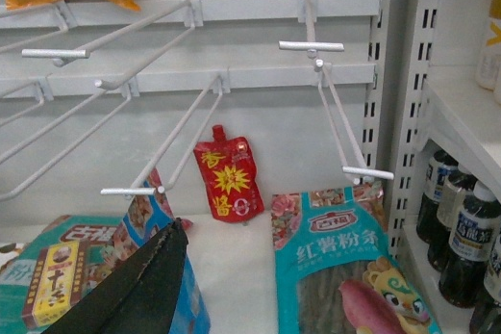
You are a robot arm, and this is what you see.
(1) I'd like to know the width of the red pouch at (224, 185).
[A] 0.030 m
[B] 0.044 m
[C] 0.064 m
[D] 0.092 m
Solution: D
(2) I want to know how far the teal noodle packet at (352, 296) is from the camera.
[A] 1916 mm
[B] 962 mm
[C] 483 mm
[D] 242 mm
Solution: C
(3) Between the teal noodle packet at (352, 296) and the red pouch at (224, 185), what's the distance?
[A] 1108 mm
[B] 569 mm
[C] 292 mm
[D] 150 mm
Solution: C
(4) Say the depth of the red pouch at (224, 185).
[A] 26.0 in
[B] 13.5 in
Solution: A
